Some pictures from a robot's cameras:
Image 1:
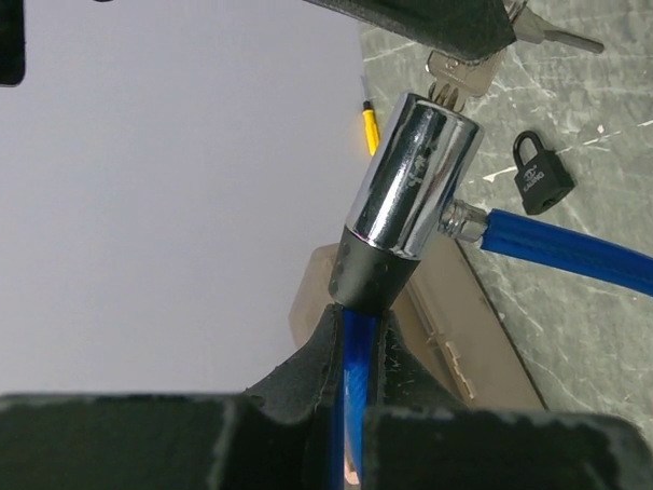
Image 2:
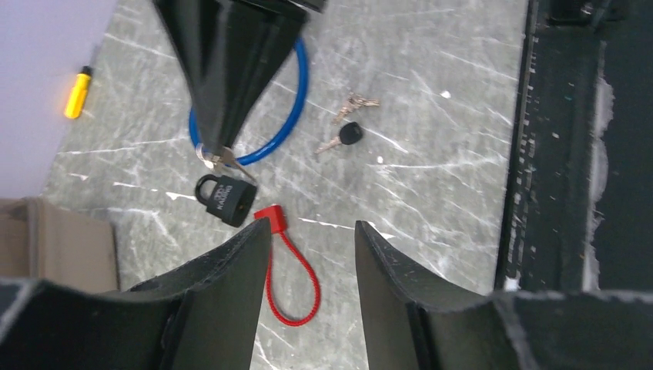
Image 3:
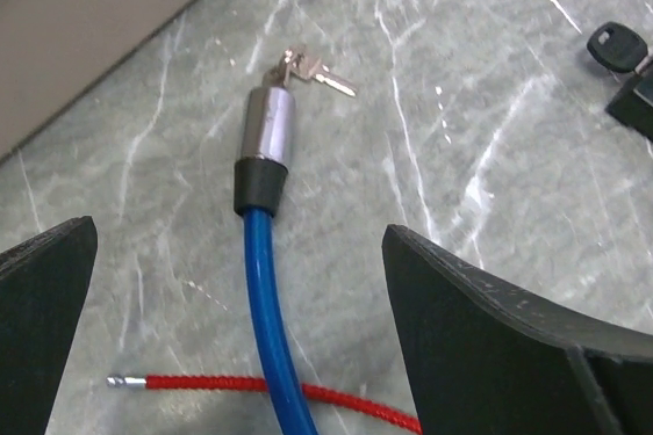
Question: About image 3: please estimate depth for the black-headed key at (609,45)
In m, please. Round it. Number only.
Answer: 0.26

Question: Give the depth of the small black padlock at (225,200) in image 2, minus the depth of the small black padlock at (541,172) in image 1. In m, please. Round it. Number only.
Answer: -0.08

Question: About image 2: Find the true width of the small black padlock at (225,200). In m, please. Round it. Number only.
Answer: 0.05

